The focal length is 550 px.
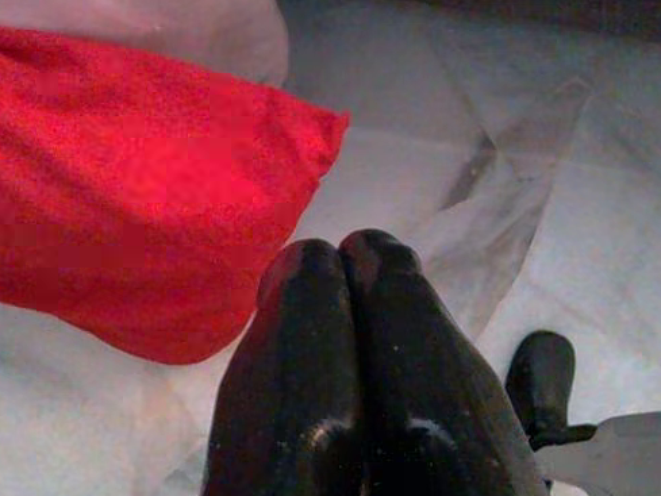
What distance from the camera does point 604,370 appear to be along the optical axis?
670 mm

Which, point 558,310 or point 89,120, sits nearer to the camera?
point 89,120

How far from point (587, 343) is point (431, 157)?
0.940ft

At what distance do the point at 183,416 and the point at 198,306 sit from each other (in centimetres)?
24.7

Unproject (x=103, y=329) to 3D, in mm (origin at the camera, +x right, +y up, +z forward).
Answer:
(-197, -70, 467)

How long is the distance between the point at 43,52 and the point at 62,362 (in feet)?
1.299

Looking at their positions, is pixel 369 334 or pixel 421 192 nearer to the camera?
pixel 369 334

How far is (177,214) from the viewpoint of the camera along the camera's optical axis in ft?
1.099

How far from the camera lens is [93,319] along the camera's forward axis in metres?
0.440

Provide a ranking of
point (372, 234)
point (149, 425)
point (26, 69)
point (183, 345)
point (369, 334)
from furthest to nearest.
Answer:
1. point (149, 425)
2. point (183, 345)
3. point (26, 69)
4. point (372, 234)
5. point (369, 334)

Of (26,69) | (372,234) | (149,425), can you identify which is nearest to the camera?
(372,234)

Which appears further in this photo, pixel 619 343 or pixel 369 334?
pixel 619 343

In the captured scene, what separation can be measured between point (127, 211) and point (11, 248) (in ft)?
0.326

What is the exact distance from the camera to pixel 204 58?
1.237ft

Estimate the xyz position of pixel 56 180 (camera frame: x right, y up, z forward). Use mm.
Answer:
(-168, 41, 325)

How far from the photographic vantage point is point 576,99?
0.659 meters

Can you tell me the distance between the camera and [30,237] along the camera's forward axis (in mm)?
350

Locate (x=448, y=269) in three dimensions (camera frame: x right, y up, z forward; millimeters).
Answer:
(136, -24, 648)

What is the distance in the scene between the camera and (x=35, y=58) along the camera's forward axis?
1.069ft

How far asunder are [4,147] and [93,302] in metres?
0.141

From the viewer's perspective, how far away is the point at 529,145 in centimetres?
65.4

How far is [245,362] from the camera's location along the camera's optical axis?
0.068 m
